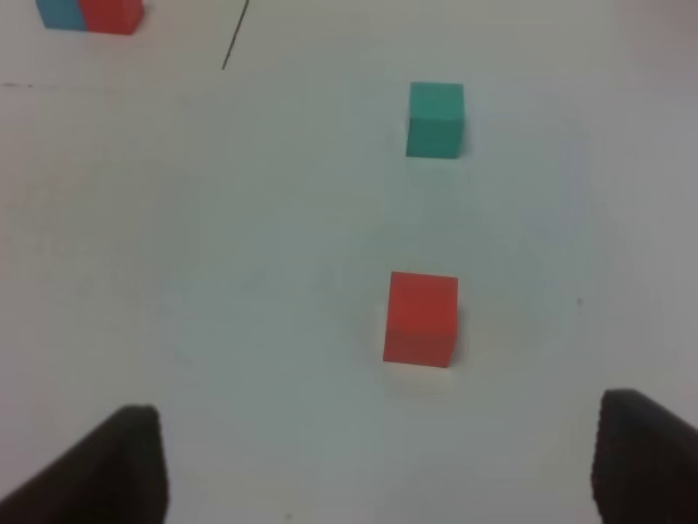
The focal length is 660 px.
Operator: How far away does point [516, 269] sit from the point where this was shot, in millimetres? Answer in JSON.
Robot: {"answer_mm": 456}
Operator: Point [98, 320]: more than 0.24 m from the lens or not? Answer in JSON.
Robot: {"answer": true}
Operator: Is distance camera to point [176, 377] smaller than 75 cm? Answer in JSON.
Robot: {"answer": true}
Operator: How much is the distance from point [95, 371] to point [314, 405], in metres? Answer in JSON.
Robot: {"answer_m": 0.132}
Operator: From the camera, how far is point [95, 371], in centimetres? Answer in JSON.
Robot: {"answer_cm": 39.8}
